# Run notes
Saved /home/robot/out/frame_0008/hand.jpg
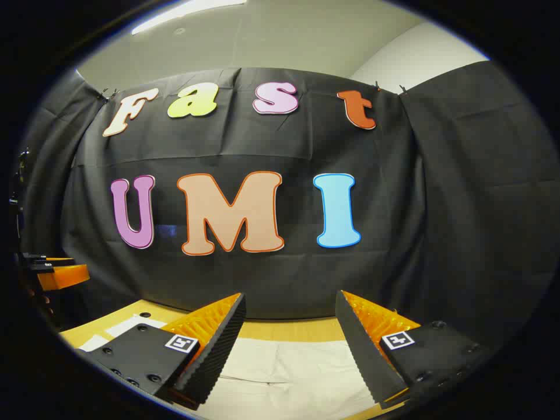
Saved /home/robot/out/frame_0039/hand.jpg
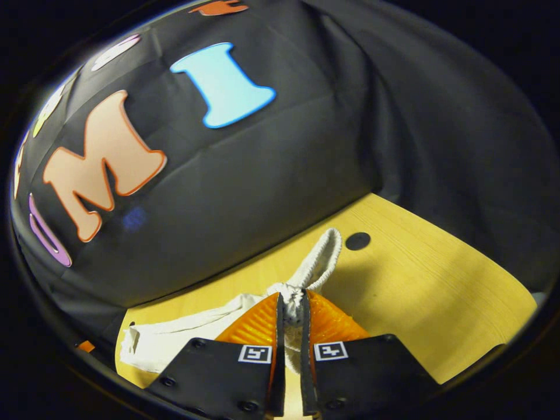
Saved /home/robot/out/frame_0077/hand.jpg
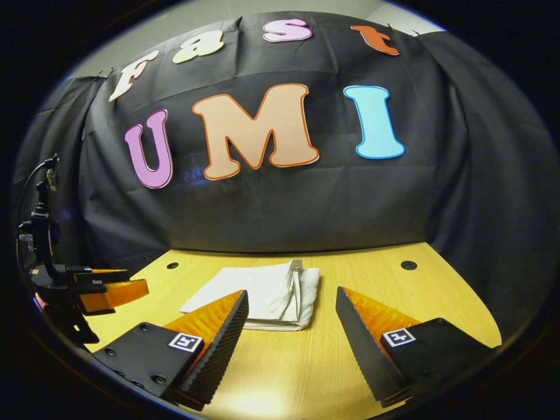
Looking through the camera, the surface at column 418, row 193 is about 473 mm away.
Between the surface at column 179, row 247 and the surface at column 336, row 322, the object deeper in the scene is the surface at column 179, row 247.
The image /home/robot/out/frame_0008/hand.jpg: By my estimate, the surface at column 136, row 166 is 559 mm from the camera.
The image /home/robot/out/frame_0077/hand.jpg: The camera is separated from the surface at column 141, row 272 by 574 mm.
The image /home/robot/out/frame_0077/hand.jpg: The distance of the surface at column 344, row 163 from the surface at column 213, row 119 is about 418 mm.
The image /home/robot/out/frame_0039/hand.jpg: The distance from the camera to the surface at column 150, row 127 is 293 mm.
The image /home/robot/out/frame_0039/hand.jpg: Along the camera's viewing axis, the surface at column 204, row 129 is 326 mm out.
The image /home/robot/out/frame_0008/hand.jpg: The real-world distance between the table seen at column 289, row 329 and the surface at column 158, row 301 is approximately 579 mm.
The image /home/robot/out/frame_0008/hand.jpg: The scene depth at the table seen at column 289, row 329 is 539 mm.
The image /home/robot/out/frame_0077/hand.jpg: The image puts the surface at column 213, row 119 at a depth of 477 mm.
